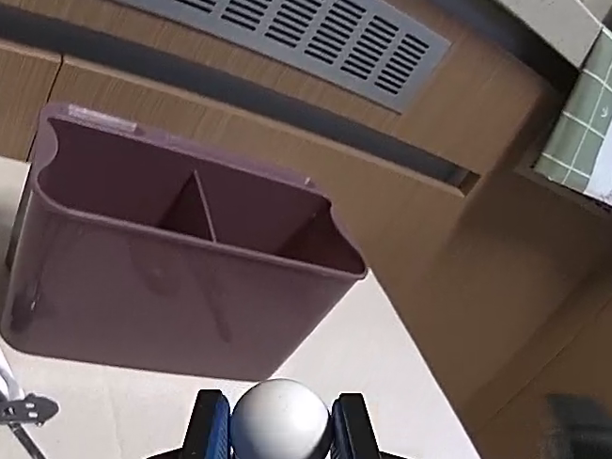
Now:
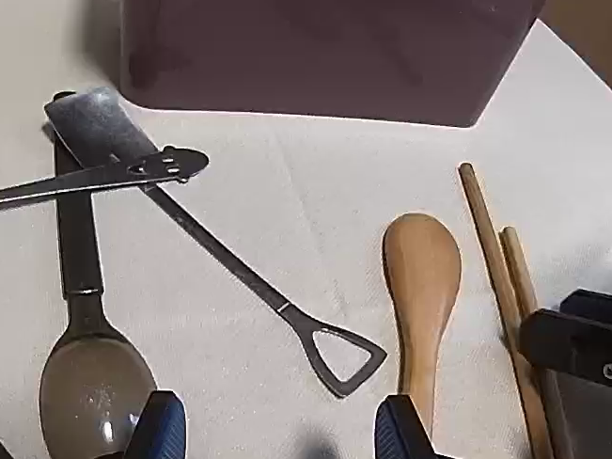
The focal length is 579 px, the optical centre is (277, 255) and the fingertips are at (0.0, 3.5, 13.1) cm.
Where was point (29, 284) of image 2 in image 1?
out of view
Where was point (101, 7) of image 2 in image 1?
out of view
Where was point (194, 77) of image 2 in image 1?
[59, 325]
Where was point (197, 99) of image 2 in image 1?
[59, 345]
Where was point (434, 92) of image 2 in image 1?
[243, 351]
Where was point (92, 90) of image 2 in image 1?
out of view
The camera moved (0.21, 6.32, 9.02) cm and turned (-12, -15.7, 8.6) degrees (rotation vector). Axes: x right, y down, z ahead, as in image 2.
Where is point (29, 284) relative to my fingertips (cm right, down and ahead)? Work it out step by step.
Match in image 1: out of view, so can't triangulate
Estimated depth: about 16.4 cm
Right of the camera: about -7.5 cm
Down from the camera: about 0.9 cm
Offset = (right, down, depth) - fingertips = (-7.5, 0.9, 16.4) - (0.0, 3.5, 13.1) = (-7.5, -2.6, 3.3) cm
Between the fingers? no
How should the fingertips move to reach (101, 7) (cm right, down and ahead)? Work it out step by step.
Match in image 1: out of view, so can't triangulate
Estimated depth: about 27.7 cm
Right of the camera: about -9.4 cm
Down from the camera: about -13.1 cm
Offset = (right, down, depth) - fingertips = (-9.4, -13.1, 27.7) - (0.0, 3.5, 13.1) = (-9.4, -16.6, 14.6) cm
Between the fingers? no
